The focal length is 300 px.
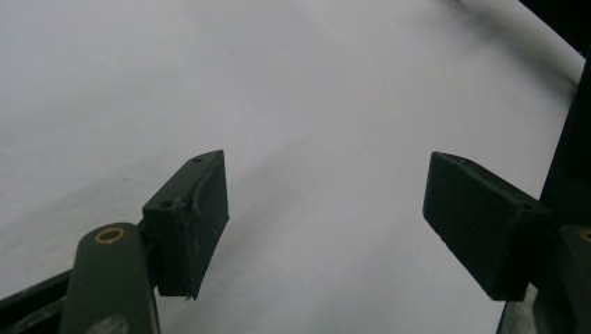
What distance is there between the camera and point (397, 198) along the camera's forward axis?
18.8cm

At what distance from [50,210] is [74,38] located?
95 mm

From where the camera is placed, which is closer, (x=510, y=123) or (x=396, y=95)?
(x=396, y=95)

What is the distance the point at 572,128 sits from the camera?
31.5 centimetres

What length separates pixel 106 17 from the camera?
170 millimetres

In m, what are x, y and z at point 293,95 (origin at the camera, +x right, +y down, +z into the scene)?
(-0.001, -0.046, 0.195)

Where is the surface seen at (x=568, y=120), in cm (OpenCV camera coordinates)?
(29.5, -5.1, 32.5)

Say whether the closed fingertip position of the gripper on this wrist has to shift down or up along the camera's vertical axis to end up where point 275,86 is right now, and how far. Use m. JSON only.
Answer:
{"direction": "up", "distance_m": 0.053}

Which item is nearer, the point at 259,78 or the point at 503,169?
the point at 259,78

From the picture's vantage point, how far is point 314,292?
0.142 metres

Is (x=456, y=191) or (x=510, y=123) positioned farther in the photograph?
(x=510, y=123)

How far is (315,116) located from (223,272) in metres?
0.110

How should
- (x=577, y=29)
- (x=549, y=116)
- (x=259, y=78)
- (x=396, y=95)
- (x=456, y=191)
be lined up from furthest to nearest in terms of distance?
(x=577, y=29)
(x=549, y=116)
(x=396, y=95)
(x=259, y=78)
(x=456, y=191)

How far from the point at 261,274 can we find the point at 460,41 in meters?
0.328

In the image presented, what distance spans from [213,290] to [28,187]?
0.084 metres

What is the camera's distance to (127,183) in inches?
5.25

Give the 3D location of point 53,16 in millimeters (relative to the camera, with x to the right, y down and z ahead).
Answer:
(-128, -80, 158)

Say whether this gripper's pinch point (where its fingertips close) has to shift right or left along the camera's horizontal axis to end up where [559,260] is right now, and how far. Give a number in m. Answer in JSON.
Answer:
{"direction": "right", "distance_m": 0.044}

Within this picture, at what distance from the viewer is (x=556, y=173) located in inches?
10.57

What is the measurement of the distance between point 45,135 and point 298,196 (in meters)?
0.119

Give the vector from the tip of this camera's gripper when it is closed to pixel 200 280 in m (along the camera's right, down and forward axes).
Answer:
(-0.034, 0.027, -0.034)

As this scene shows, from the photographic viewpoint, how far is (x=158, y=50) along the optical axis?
0.172 m

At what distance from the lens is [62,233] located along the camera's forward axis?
4.56 inches

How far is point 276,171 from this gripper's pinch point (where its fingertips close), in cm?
5.7

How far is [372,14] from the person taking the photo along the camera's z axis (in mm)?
282

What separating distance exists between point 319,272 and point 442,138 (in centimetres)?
15.2

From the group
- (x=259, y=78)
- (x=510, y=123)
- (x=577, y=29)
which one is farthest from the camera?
(x=577, y=29)
